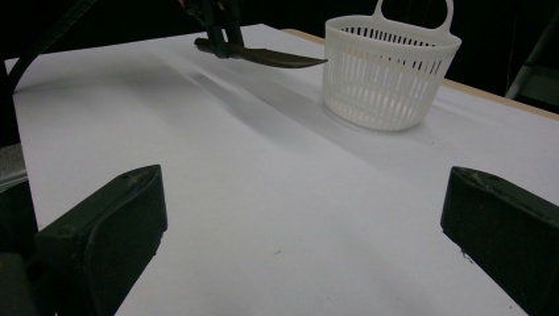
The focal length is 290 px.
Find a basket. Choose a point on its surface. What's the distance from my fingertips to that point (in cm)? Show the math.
Where the fingertips would meet: pixel (301, 174), depth ≈ 11.2 cm
Basket: pixel (389, 55), depth ≈ 26.6 cm
Ahead = object depth - fingertip depth = 26.6 - 11.2 = 15.4 cm
Right of the fingertips ≈ 9.4 cm
Down from the fingertips ≈ -10.2 cm
Total distance = sqrt(ahead^2 + right^2 + down^2) = sqrt(15.4^2 + 9.4^2 + (-10.2)^2) = 20.7 cm
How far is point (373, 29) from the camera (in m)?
0.356
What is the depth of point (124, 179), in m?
0.074
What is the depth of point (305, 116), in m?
0.340
